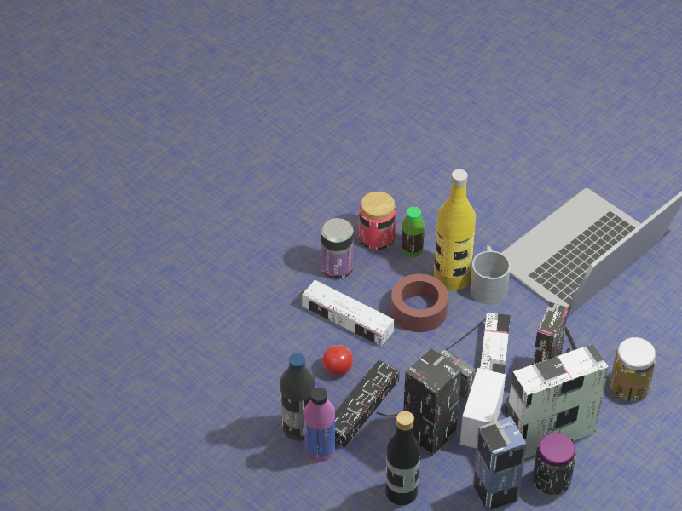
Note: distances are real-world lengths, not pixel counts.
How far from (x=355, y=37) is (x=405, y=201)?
54.9cm

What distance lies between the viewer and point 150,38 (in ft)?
12.835

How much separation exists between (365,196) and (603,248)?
1.683 ft

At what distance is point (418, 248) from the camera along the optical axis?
3.428m

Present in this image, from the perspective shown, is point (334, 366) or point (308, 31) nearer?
point (334, 366)

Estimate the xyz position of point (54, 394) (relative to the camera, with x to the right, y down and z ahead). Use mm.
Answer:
(-559, 272, 3206)

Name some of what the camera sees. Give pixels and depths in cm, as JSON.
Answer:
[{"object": "bottle", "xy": [295, 396], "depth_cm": 302.8}, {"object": "jar", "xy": [632, 369], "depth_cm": 311.9}]

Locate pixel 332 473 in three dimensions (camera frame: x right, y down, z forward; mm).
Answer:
(-17, 410, 3082)

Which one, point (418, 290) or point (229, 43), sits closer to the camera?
point (418, 290)

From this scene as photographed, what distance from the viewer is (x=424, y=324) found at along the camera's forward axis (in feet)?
10.799

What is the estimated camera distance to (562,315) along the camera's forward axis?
311.1cm

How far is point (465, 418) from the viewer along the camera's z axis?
3.060m

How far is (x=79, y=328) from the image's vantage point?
10.884 feet

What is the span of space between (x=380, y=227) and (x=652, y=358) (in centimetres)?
63.4

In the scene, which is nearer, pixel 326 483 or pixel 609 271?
pixel 326 483

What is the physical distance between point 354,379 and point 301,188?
1.755 ft

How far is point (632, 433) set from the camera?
3.143m

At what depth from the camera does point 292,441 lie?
3131 mm
